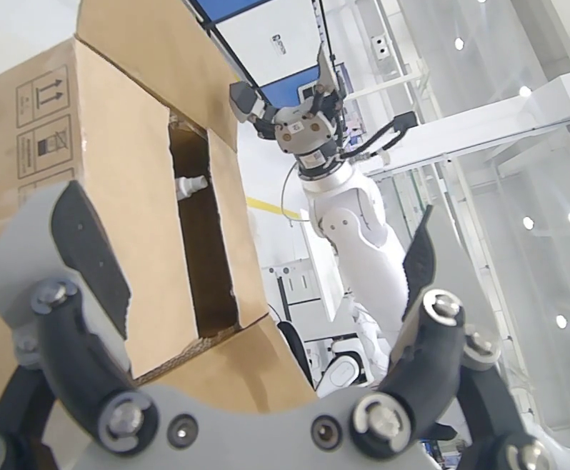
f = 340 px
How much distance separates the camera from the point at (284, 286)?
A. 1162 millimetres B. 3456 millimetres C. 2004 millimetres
B
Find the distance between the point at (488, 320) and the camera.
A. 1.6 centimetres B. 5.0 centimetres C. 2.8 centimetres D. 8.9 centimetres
D
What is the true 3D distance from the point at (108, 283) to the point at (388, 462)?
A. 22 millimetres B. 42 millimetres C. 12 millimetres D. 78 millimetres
D
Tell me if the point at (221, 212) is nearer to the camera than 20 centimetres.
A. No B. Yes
A
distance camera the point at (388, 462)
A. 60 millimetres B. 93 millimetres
A
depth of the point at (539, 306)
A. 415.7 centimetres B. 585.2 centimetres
B
